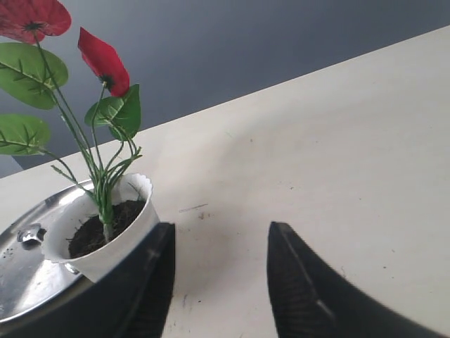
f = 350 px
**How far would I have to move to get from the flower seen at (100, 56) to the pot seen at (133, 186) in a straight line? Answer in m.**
0.205 meters

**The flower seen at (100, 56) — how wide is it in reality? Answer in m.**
0.042 meters

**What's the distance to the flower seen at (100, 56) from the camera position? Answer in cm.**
48.7 centimeters

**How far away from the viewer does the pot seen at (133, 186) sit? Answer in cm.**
40.2 centimeters

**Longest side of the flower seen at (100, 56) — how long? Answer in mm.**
101 millimeters

